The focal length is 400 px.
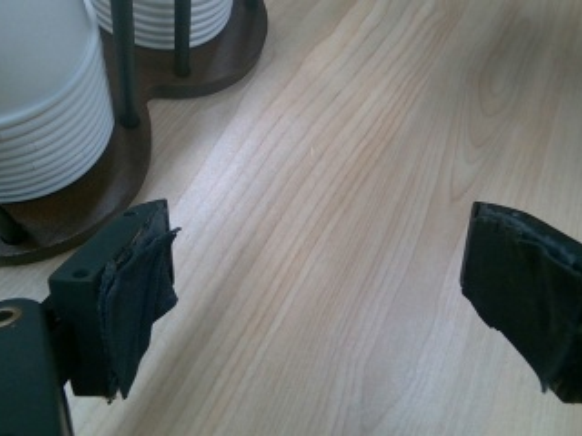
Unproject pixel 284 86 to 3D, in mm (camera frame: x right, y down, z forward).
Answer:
(-4, -72, 217)

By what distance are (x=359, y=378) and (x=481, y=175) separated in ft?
0.464

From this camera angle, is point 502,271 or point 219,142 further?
point 219,142

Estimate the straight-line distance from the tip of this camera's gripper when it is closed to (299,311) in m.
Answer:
0.065

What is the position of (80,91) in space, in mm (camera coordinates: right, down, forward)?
(-68, -41, 124)

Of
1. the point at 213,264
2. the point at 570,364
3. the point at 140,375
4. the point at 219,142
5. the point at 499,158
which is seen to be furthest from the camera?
the point at 499,158

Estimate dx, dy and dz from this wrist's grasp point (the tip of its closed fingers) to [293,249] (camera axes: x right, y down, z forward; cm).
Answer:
(-0.5, 0.7, 6.7)

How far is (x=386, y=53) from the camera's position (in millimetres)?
252

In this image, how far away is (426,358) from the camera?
0.179m

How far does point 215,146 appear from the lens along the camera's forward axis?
19.0 cm

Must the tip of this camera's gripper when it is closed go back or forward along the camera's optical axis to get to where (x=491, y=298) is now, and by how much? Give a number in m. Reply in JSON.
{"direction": "back", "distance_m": 0.025}

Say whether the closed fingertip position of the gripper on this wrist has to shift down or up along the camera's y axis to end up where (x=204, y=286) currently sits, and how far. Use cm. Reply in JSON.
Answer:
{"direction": "down", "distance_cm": 2.1}

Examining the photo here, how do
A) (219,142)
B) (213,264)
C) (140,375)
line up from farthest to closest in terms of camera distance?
(219,142) → (213,264) → (140,375)

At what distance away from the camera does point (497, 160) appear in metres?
0.243

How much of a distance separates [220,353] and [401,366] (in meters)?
0.079

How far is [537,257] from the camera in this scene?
0.247 ft

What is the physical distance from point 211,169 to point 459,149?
0.148 m

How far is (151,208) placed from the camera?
0.091 meters

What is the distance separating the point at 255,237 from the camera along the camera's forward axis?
0.583ft

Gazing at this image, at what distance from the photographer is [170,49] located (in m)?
0.188

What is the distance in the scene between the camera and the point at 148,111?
0.174m

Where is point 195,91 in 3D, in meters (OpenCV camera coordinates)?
(-0.047, -0.062, 0.192)

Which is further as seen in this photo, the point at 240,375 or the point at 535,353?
the point at 240,375

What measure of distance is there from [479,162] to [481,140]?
1.7 centimetres

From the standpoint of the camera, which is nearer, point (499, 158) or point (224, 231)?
point (224, 231)

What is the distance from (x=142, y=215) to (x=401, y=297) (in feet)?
0.448

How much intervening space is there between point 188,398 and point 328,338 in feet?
0.201
